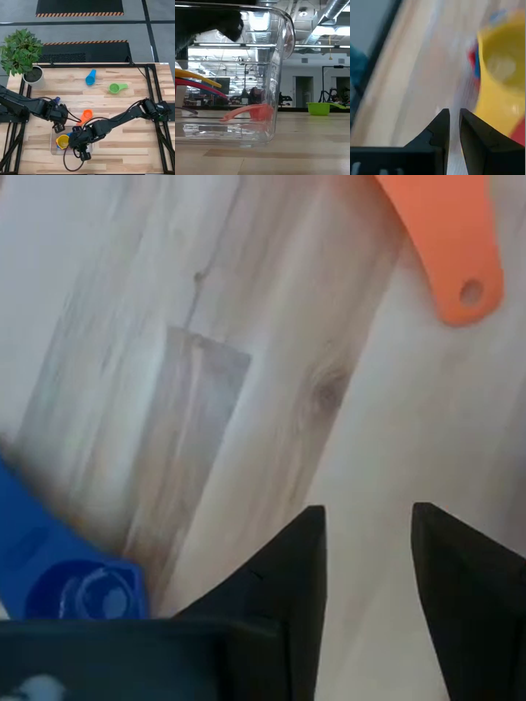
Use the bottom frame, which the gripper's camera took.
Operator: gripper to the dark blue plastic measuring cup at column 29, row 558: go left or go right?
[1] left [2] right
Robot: 1
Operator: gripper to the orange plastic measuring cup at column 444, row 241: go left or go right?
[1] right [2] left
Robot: 1
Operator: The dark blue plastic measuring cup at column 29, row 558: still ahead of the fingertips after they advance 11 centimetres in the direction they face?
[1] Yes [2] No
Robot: 2
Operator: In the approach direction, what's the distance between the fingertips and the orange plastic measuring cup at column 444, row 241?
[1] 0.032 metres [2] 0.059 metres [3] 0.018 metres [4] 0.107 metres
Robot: 4
